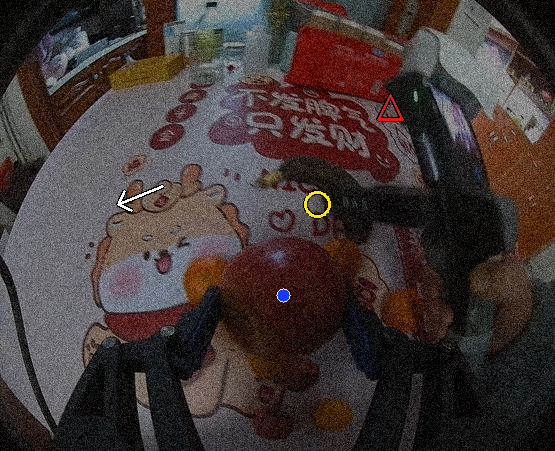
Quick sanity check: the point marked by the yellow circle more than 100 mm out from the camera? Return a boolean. True
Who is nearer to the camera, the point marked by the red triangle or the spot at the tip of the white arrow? spot at the tip of the white arrow
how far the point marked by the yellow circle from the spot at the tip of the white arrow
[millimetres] 242
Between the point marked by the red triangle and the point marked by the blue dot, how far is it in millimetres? 604
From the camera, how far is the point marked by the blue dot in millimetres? 87
